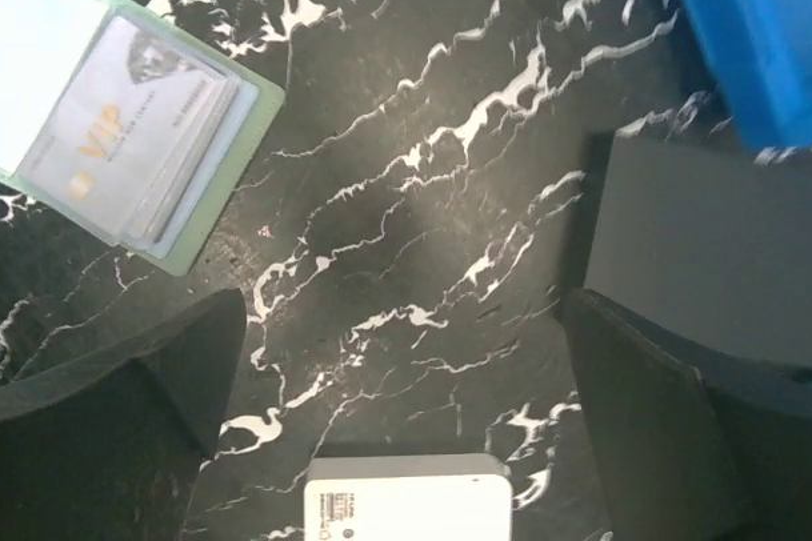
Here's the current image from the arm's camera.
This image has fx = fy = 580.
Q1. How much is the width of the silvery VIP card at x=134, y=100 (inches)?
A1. Somewhere near 2.2 inches.

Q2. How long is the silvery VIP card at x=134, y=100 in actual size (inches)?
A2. Estimated 3.4 inches.

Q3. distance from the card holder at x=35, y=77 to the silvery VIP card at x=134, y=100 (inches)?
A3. 1.7 inches

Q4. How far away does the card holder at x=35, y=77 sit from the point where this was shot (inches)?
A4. It's about 10.1 inches away.

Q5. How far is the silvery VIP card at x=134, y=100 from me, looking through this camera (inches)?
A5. It's about 10.2 inches away.

